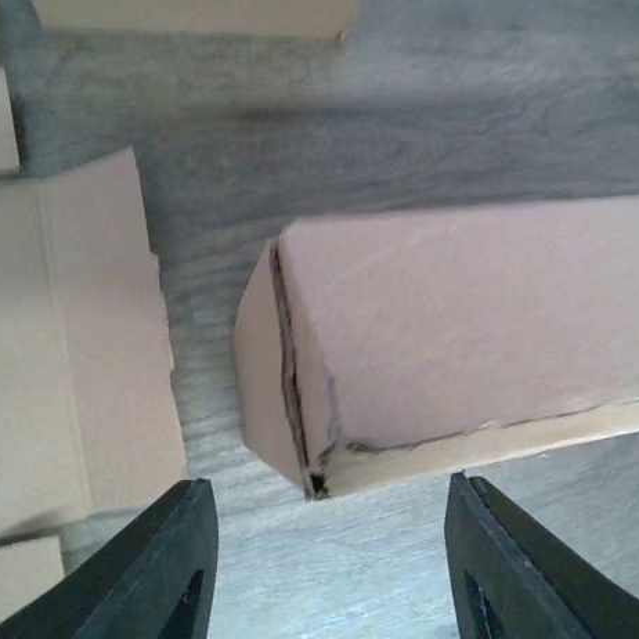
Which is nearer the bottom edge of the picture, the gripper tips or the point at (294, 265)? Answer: the gripper tips
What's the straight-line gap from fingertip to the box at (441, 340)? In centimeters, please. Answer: 4.7
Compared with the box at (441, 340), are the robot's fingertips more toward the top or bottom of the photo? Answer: bottom
